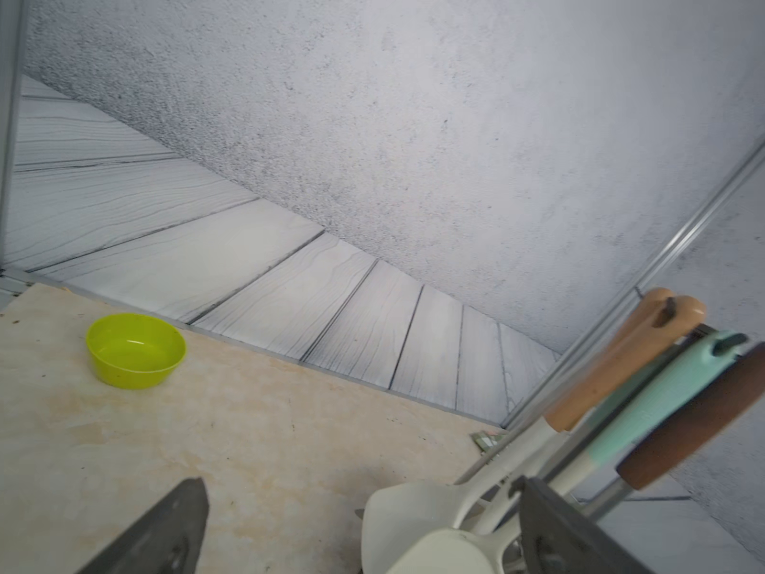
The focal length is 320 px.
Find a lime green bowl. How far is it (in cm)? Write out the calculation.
Position in the image: (135, 351)
Edge pixels: (131, 313), (142, 389)
Apparent size = sqrt((142 - 131)**2 + (389 - 313)**2) = 77 px
Real size ~ 10.8 cm
Depth = focal length * real size / apparent size = 320 * 10.8 / 77 = 44.9 cm
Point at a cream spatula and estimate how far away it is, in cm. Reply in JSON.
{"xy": [407, 507], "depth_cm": 33.7}
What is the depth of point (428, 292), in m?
0.687
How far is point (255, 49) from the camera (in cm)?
42.7
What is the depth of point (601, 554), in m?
0.064
